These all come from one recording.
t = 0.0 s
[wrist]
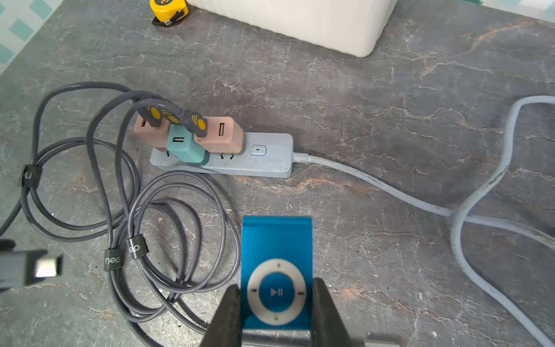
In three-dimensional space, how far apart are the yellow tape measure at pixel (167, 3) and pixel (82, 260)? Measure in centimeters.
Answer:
Around 36.6 centimeters.
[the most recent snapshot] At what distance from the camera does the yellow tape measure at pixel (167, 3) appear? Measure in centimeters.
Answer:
The depth is 35.5 centimeters.
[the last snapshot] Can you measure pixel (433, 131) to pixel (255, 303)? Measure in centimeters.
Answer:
Around 27.1 centimeters.
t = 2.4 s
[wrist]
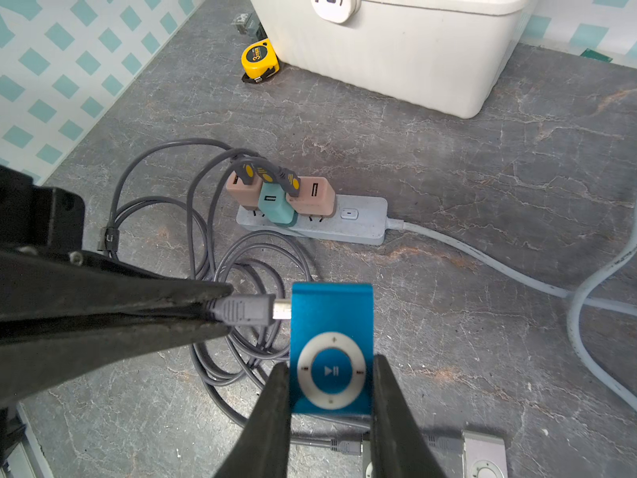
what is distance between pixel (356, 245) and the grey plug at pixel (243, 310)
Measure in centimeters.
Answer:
Straight line: 21.5 centimeters.
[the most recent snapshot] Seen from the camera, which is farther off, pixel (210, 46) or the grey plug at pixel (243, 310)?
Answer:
The farther one is pixel (210, 46).
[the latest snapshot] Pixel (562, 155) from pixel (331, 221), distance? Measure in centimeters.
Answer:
Looks like 25.1 centimeters.
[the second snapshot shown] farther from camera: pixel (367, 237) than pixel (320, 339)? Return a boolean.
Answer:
true
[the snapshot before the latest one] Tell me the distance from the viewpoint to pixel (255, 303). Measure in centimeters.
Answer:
The camera is 8.8 centimeters from pixel (255, 303).
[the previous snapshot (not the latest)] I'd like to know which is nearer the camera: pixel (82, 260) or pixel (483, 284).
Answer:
pixel (483, 284)
